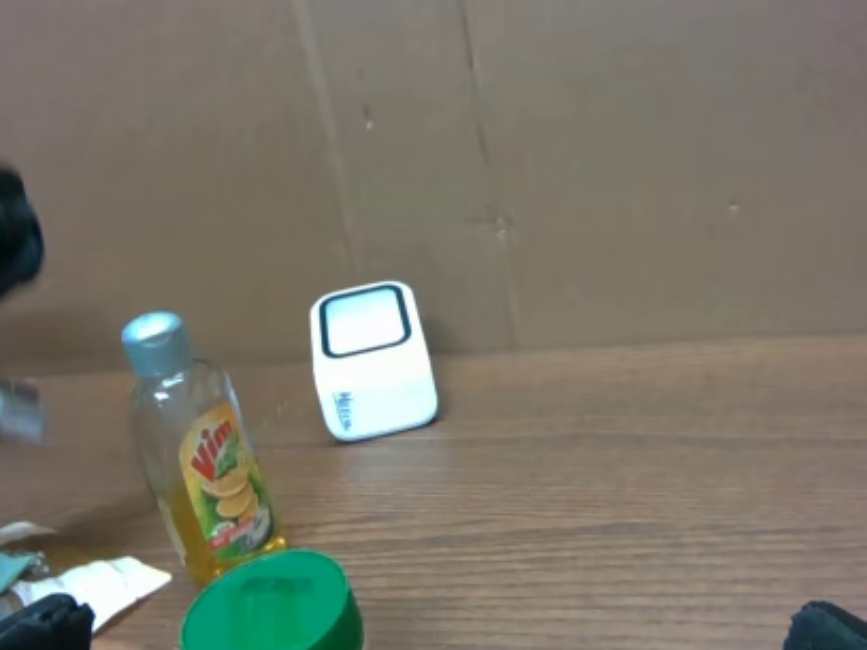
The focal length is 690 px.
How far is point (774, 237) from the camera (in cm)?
54.4
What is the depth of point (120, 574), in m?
0.425
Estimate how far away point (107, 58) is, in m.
0.647
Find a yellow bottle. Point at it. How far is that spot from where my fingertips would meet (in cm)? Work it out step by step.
Where the fingertips would meet: pixel (454, 634), depth: about 9.5 cm
Yellow bottle: pixel (199, 465), depth: about 37.0 cm
Ahead = object depth - fingertip depth = 37.0 - 9.5 = 27.5 cm
Right of the fingertips: about -13.8 cm
Down from the fingertips: about 1.1 cm
Distance = sqrt(ahead^2 + right^2 + down^2) = sqrt(27.5^2 + (-13.8)^2 + 1.1^2) = 30.8 cm
